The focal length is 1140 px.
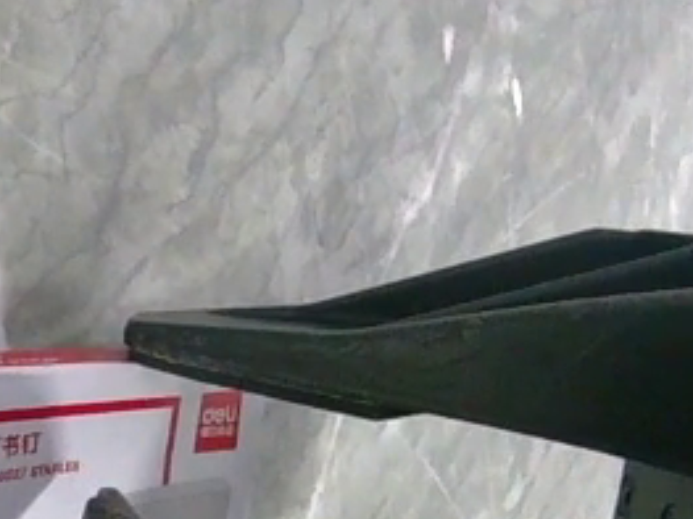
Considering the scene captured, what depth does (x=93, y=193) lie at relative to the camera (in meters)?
0.174

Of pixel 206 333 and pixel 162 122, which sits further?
pixel 162 122

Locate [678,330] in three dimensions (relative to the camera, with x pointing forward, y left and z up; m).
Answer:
(0.124, -0.031, -0.007)

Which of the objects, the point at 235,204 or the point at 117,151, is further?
the point at 235,204

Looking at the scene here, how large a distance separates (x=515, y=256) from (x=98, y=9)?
0.073 m

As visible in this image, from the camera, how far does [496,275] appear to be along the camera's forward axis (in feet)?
0.591

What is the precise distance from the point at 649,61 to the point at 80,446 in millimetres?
224

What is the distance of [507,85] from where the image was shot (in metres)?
0.277

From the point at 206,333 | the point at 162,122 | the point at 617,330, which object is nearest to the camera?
the point at 617,330

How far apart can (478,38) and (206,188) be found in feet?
0.299

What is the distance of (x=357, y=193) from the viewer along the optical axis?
232 millimetres

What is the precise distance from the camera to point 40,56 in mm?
164

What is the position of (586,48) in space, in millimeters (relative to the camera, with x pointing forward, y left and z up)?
(306, -55, 50)

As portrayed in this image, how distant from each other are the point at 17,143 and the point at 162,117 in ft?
0.101

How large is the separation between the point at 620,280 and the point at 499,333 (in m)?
0.032

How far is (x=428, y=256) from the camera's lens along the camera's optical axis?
25.5 cm

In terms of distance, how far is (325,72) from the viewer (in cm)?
22.1

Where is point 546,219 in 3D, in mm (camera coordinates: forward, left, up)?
(297, -45, 9)

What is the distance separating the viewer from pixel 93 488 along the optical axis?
0.537 ft

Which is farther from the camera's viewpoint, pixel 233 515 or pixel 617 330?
pixel 233 515

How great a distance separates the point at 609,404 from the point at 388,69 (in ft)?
0.403

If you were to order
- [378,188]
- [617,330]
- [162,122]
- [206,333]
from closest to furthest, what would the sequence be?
[617,330] → [206,333] → [162,122] → [378,188]

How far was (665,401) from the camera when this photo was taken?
12.5 centimetres
